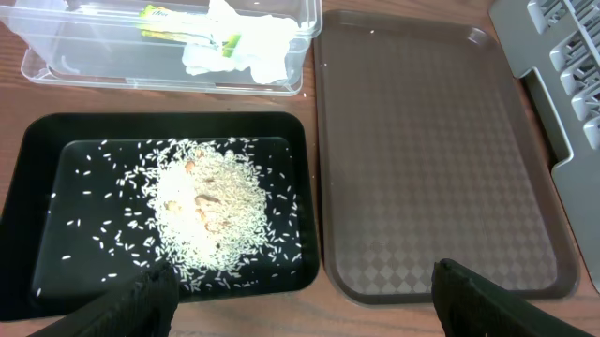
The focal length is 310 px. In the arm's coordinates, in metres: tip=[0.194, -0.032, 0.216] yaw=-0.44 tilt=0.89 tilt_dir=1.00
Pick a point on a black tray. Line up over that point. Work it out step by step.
Black tray: pixel (63, 137)
Spot straight below the gripper: (262, 295)
Offset right in the picture ≈ -0.220 m
Offset up in the picture ≈ 0.151 m
Picture right, in the arm's axes = (cos(yaw), sin(yaw)) = (cos(-0.44), sin(-0.44)) = (0.905, -0.426)
Picture up, in the arm's axes = (-sin(yaw), cos(yaw)) = (0.426, 0.905)
Move = offset right * picture right + offset up * picture up = -0.220 * (0.905, -0.426) + 0.151 * (0.426, 0.905) = (-0.135, 0.230) m
Target = tip + move = (0.194, -0.032) + (-0.135, 0.230) = (0.059, 0.198) m
Length of the move = sqrt((-0.135)^2 + 0.230^2) = 0.267 m
Lined up already (within 0.02 m)? 0.267 >= 0.02, so no
